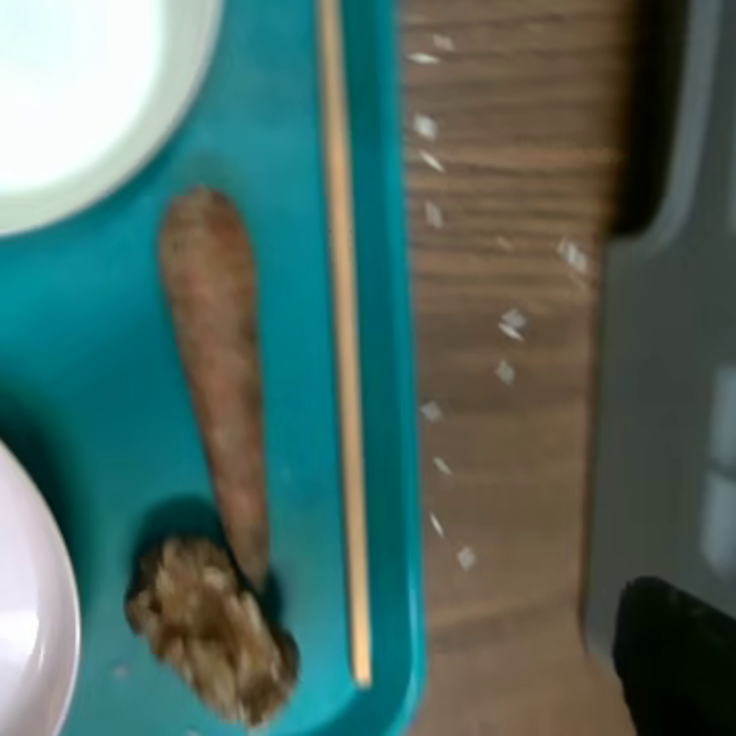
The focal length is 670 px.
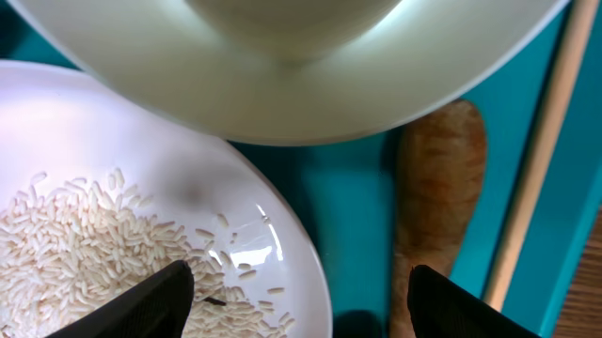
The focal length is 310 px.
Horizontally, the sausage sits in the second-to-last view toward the left.
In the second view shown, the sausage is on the right.
